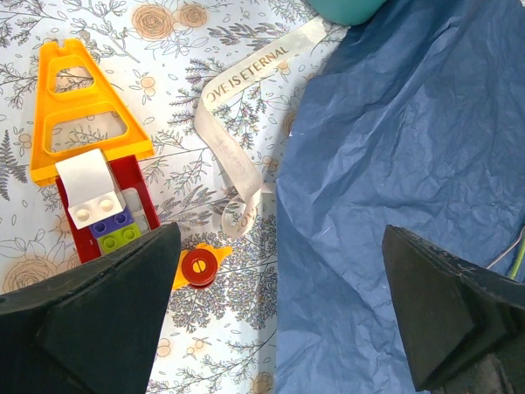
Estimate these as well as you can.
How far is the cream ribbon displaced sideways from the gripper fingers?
18 mm right
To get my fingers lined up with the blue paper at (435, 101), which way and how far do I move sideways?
165 mm right
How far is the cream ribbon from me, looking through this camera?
411 mm
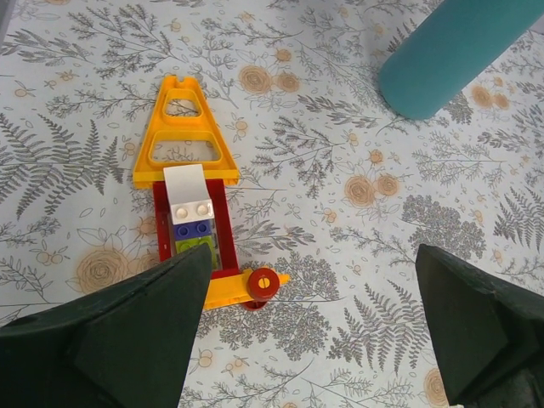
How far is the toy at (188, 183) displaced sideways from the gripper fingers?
108 mm left
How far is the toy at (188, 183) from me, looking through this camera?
306 mm
